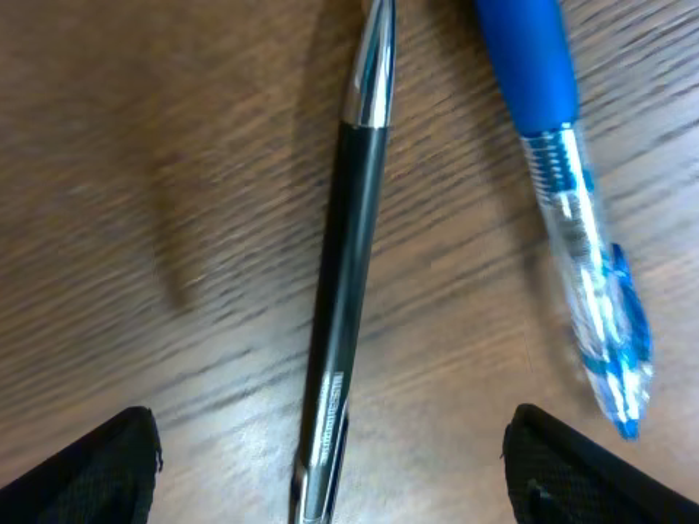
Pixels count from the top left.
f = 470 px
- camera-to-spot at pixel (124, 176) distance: 3.6 in
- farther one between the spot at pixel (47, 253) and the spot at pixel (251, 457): the spot at pixel (251, 457)
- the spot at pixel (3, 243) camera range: 3.8 in
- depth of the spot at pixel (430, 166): 3.7 in
